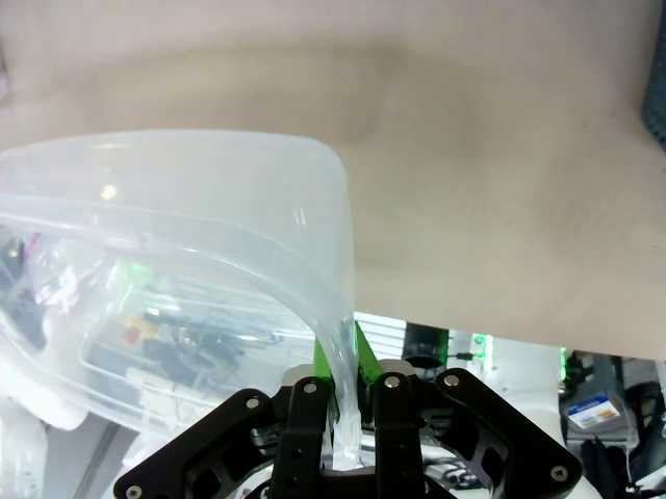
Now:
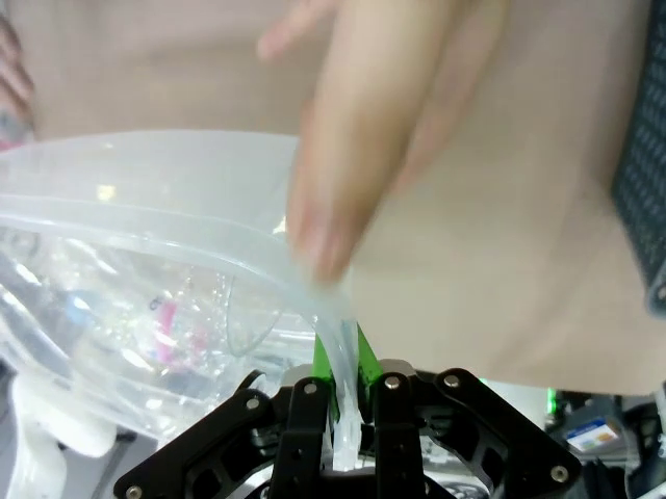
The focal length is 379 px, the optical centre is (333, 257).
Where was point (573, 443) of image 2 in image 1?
[575, 419]
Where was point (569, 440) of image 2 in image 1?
[571, 416]
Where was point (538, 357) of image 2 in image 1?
[558, 309]
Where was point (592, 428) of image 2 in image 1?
[594, 405]
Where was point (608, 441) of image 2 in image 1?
[609, 418]
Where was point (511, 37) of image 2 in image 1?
out of view
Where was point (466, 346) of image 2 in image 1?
[478, 295]
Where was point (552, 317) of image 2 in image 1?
[576, 260]
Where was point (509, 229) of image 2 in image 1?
[530, 146]
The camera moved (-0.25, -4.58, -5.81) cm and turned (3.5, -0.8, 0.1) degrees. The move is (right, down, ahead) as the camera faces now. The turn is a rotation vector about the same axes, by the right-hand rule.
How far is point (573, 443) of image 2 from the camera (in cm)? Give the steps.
In image 1: (575, 419)
Lens distortion: too large to triangulate
Depth by eye ~ 130.2 cm
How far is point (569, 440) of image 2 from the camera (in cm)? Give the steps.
In image 1: (571, 416)
Lens distortion: too large to triangulate
Depth by eye ~ 129.0 cm
